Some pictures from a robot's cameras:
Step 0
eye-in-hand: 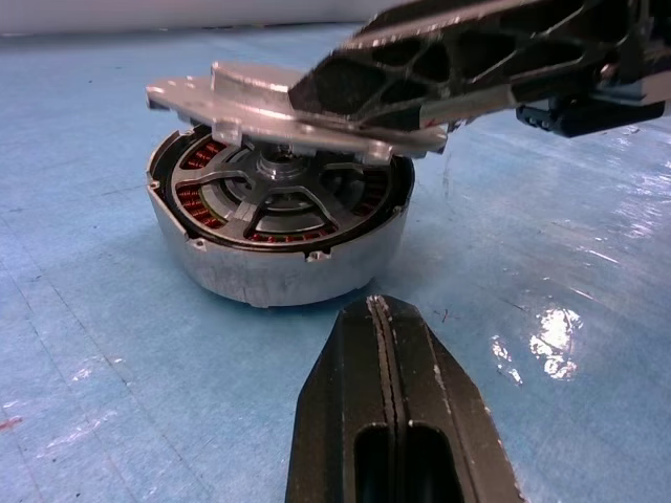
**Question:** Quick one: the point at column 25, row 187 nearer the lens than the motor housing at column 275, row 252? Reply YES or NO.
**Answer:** NO

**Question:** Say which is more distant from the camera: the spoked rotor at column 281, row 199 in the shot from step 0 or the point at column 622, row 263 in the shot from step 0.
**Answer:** point at column 622, row 263 in the shot from step 0

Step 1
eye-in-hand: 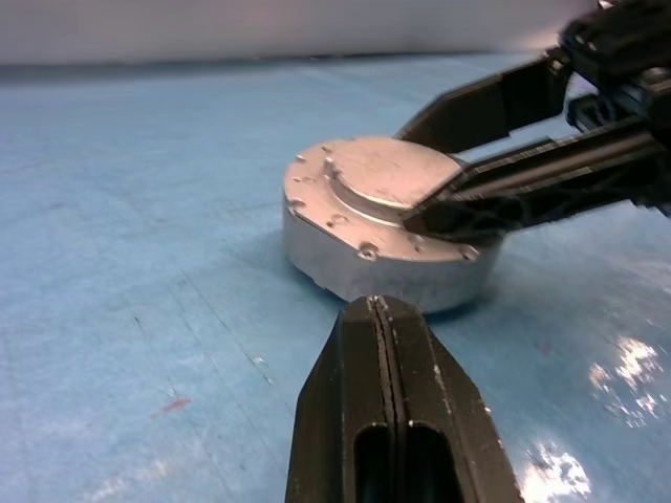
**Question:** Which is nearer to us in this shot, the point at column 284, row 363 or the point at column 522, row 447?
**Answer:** point at column 522, row 447

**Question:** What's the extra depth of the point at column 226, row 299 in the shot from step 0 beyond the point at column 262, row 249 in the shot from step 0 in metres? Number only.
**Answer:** 0.02

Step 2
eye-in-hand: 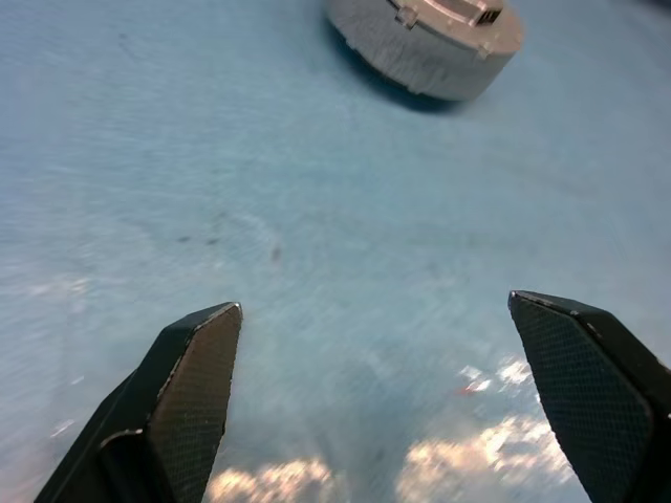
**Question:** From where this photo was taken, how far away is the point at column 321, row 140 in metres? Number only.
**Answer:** 0.17

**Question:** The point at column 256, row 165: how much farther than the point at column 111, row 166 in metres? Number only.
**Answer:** 0.02

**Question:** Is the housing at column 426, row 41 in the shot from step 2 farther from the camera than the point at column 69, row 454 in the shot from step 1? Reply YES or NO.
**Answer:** YES

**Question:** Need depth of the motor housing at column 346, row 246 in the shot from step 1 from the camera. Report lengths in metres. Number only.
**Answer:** 0.14

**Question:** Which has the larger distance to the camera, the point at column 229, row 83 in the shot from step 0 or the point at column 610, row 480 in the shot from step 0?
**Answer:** point at column 229, row 83 in the shot from step 0

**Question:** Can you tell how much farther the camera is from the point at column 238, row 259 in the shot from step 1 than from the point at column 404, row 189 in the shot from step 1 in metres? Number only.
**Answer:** 0.03

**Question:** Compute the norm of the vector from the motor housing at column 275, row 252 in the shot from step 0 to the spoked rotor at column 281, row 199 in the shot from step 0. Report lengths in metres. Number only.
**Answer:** 0.02

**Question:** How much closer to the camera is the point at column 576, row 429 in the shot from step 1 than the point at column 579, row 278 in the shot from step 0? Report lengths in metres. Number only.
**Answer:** 0.05

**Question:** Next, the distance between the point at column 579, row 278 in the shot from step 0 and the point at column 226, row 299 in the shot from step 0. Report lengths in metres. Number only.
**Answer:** 0.14

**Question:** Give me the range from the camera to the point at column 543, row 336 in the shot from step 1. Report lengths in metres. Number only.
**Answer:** 0.16

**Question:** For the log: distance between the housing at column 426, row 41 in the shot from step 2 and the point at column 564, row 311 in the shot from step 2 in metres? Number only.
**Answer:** 0.15

